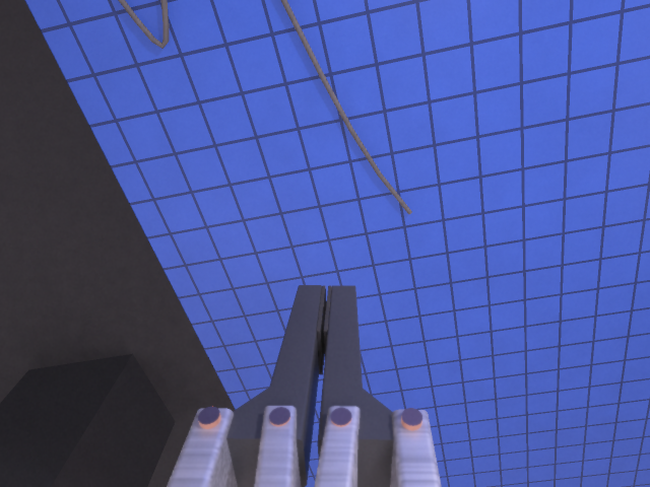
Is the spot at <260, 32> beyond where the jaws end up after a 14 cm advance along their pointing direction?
Yep.

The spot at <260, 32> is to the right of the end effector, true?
Nope.

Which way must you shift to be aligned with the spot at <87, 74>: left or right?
Left.

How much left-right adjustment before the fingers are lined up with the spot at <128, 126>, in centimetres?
Left by 19.8 cm.

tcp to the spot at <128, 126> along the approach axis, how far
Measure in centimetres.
28.0 cm.

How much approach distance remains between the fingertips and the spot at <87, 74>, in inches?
11.0 in.

